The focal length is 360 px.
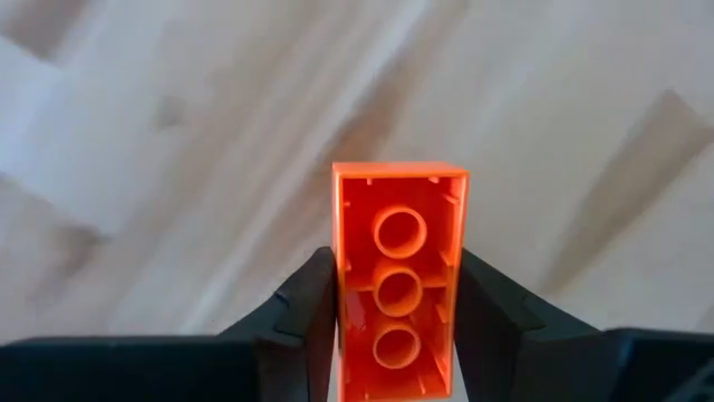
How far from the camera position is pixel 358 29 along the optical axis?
129mm

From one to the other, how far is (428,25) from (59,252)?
15.7cm

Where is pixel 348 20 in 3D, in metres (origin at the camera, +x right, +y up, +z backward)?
(-0.004, 0.065, -0.128)

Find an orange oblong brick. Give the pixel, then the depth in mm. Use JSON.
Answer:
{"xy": [398, 278], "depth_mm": 92}

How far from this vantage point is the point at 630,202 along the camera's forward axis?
5.97 inches

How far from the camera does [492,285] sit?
0.261 ft

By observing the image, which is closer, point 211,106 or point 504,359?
point 504,359

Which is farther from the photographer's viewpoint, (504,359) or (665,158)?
(665,158)

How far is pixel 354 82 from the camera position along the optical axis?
0.430 ft

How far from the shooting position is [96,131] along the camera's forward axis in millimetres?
123

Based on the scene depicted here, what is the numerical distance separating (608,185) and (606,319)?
0.060 m

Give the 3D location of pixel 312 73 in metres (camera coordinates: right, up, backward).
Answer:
(-0.017, 0.047, -0.129)

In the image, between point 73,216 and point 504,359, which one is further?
point 73,216

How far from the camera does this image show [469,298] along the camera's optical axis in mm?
80

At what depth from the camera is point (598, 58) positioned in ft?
0.460

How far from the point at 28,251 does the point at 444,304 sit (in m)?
0.144

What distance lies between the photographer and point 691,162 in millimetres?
152

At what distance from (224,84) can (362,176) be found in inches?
2.91
